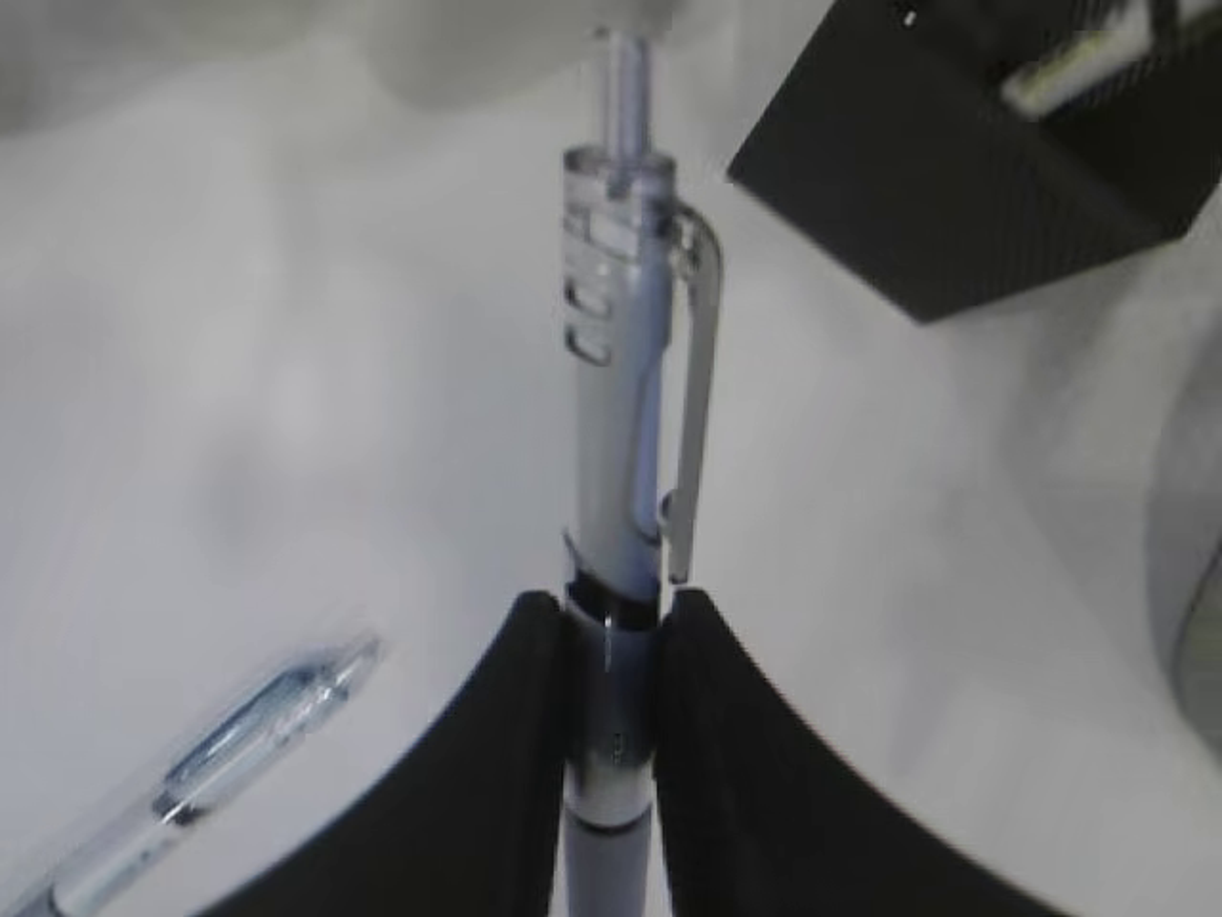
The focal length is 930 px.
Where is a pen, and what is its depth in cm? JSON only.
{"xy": [308, 692], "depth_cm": 25.3}
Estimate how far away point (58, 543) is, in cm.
25.0
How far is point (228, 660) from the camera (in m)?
0.252
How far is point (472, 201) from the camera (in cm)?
26.2
